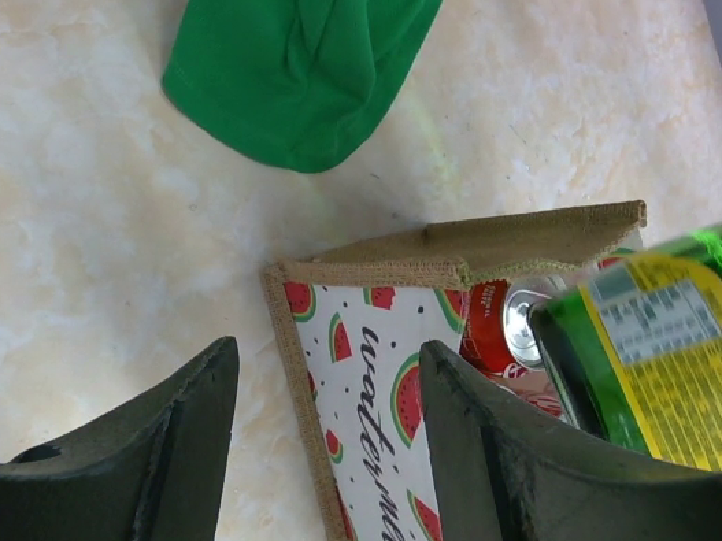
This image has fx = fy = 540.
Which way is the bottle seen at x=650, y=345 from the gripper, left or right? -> right
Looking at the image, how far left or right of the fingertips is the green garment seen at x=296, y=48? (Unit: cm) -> 1.9 centimeters left
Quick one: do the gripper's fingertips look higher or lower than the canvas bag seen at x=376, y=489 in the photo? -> higher
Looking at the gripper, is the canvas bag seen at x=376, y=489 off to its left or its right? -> right
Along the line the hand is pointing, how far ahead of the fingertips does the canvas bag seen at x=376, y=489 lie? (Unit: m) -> 0.015 meters
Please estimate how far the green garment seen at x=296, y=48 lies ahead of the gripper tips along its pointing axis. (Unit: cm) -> 20.6 centimeters
